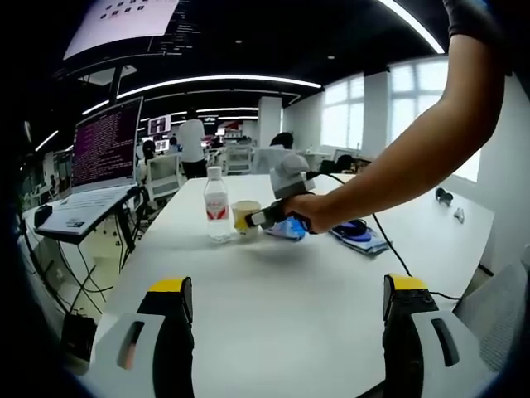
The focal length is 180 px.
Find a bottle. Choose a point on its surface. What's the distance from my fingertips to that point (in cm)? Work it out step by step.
Where the fingertips would meet: pixel (279, 272), depth ≈ 12.4 cm
Bottle: pixel (216, 192), depth ≈ 35.9 cm
Forward = object depth - fingertip depth = 35.9 - 12.4 = 23.5 cm
Right of the fingertips ≈ -14.0 cm
Down from the fingertips ≈ -7.6 cm
Distance = √(forward² + right² + down²) = √(23.5² + (-14.0)² + (-7.6)²) = 28.4 cm
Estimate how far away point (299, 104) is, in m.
5.606
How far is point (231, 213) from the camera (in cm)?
56.2
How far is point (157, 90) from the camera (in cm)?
330.4
